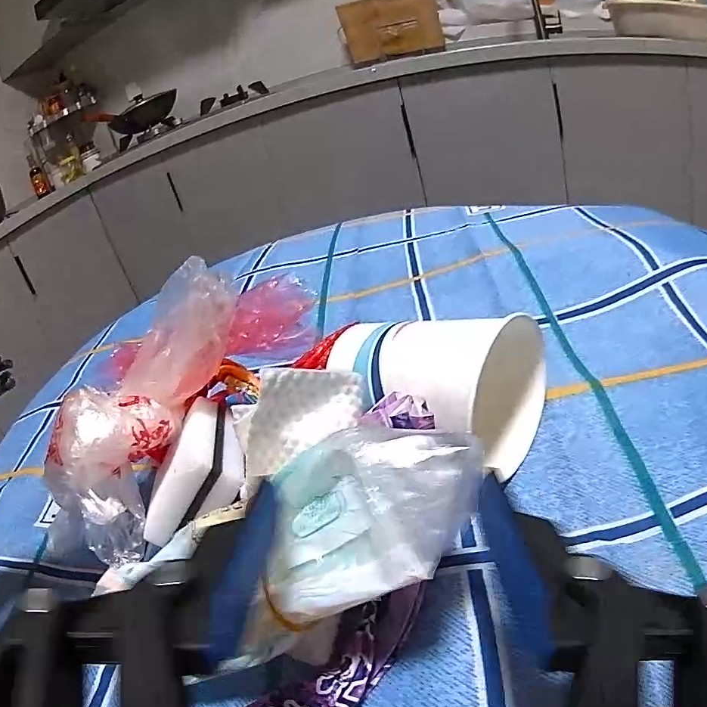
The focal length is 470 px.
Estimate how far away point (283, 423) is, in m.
0.150
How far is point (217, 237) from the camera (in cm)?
155.4
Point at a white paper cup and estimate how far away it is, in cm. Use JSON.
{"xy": [482, 372], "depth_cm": 16.6}
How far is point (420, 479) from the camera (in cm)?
11.0
